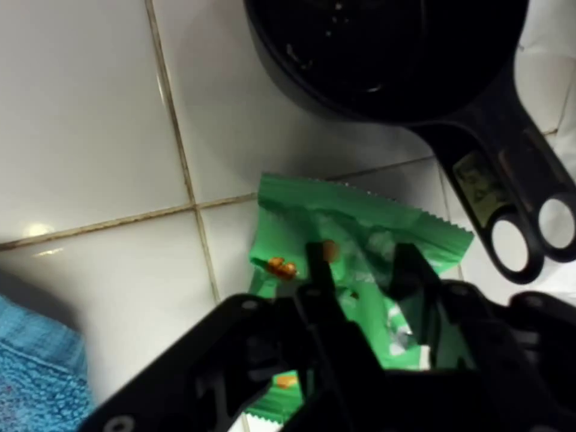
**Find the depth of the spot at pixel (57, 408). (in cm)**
Roughly 15.0cm.

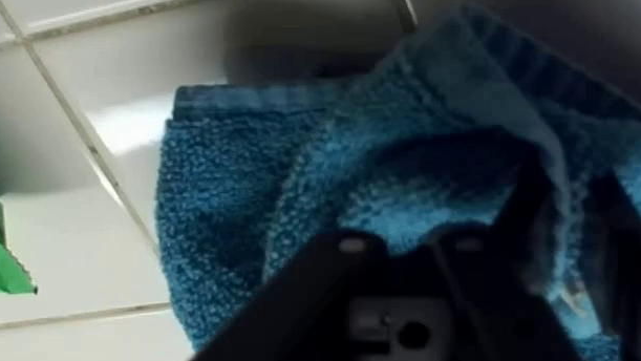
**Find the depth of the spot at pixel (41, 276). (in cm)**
Roughly 30.5cm.

